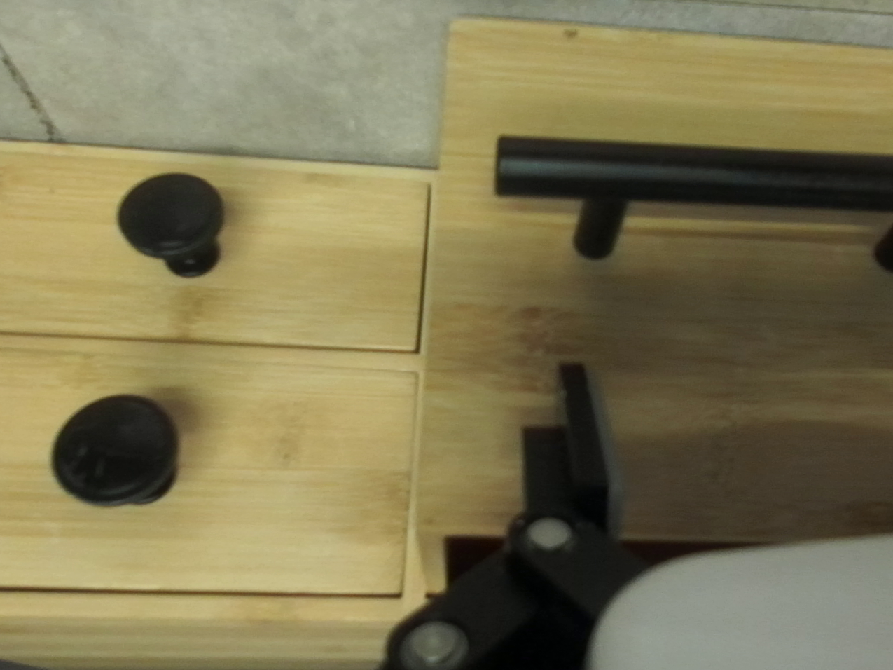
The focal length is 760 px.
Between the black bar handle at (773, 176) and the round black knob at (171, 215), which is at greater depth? round black knob
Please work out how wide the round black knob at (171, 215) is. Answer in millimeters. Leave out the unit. 30
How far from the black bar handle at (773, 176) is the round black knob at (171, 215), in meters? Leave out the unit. 0.175
